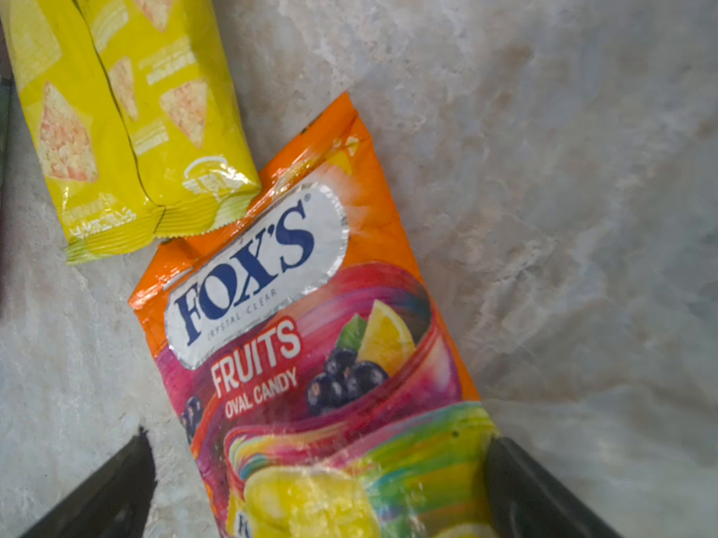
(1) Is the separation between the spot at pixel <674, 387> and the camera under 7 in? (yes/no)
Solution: yes
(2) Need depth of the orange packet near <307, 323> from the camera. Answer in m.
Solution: 0.106 m
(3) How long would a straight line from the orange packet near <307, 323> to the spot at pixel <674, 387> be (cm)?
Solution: 10.4 cm
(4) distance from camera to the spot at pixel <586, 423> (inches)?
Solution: 4.6 in
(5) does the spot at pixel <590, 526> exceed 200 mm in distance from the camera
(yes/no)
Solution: no
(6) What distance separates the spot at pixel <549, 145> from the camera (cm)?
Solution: 10.8 cm
